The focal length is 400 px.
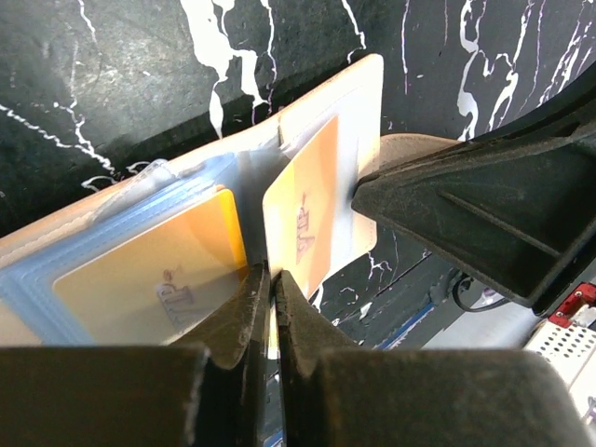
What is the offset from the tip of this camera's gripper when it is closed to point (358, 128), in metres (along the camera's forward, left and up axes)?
(0.015, -0.034, 0.057)

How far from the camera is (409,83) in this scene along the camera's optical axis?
7.22 inches

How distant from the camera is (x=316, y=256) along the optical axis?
0.589 ft

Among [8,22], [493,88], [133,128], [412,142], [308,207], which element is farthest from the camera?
[493,88]

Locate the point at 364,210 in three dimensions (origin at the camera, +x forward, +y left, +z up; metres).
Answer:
(0.175, -0.028, 0.005)

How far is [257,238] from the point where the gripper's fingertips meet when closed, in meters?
0.01

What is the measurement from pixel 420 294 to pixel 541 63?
17.6 centimetres

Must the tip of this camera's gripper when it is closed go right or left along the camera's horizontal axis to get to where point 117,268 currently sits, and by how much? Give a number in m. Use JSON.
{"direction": "left", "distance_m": 0.044}

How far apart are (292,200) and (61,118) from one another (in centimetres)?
8.0

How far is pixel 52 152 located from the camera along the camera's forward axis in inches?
3.92

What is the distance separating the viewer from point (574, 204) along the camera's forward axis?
5.79 inches

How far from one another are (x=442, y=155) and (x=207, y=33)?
0.352 ft

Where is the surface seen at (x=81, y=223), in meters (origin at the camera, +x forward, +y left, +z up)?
(0.107, 0.059, 0.000)

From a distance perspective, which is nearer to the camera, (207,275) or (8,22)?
(8,22)

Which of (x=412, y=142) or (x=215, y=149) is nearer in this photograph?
(x=215, y=149)

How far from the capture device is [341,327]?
253 millimetres

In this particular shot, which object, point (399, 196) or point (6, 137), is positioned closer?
point (6, 137)

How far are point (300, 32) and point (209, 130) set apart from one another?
4.5 cm

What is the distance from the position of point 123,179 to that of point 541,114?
156 millimetres

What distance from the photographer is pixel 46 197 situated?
0.10 meters

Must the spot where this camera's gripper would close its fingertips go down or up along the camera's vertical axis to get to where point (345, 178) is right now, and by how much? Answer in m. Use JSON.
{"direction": "up", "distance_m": 0.038}

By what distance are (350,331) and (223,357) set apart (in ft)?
0.68

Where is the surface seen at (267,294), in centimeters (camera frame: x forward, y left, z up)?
(12.8, 1.0, -2.3)

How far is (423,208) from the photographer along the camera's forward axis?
0.546ft

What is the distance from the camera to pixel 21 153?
95 mm

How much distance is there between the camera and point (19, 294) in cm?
10.3

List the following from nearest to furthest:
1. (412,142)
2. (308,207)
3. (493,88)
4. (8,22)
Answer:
(8,22), (308,207), (412,142), (493,88)
